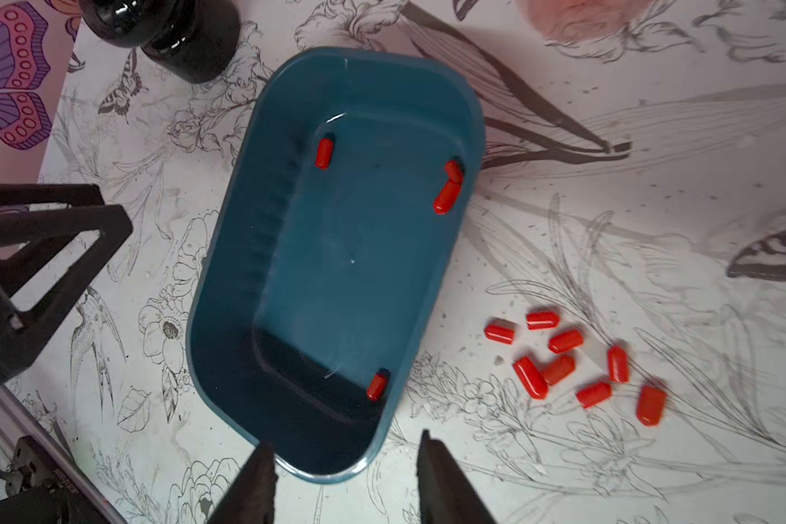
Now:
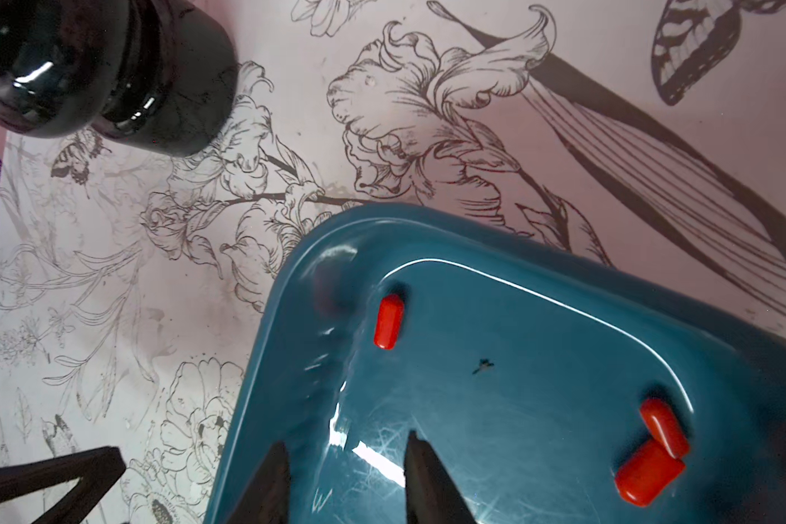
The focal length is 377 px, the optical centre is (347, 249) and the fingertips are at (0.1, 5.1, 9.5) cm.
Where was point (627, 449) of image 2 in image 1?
[441, 192]
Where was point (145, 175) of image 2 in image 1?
[172, 100]
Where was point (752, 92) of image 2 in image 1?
[492, 11]
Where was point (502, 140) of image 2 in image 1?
[385, 48]
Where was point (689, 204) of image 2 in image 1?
[468, 66]
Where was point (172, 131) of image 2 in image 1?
[197, 59]
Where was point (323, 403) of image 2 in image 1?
[283, 209]
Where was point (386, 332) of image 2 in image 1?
[323, 157]
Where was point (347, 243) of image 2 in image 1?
[301, 77]
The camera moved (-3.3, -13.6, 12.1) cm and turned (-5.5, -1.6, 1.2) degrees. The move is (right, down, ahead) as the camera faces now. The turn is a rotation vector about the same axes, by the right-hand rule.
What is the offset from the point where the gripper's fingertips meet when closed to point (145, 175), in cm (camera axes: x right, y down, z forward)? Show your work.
In image 1: (172, 100)
Lens distortion: small, but non-square pixels can throw off triangulation
Estimated depth ≈ 28.5 cm
Right of the camera ≈ -15.3 cm
Down from the camera ≈ -5.3 cm
Offset = (right, down, depth) - fingertips = (-15.3, -5.3, 28.5) - (0.1, 5.1, 9.5) = (-15.4, -10.4, 19.0) cm
If I closed now, would that point be between the fingertips? no
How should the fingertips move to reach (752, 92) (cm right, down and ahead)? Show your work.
In image 1: (492, 11)
Lens distortion: small
With the camera's turn undone = (492, 11) rotated by (5.5, 1.6, -1.2) degrees = (509, -50)
Disparity in x = 509 - 752 = -243 px
Pixels from centre = 509 - 347 = 162 px
Depth = (focal length · move right - pixels from centre · move ahead) / disparity = (377 · (-3.3) - 162 · 12.1) / (-243) = (-1244.1 - 1960.2) / (-243) = -3204.3 / (-243) = 13.2 cm
Right of the camera ≈ 14.2 cm
Down from the camera ≈ -5.2 cm
Offset = (right, down, depth) - fingertips = (14.2, -5.2, 13.2) - (0.1, 5.1, 9.5) = (14.1, -10.3, 3.7) cm
If I closed now, would that point be between the fingertips? no
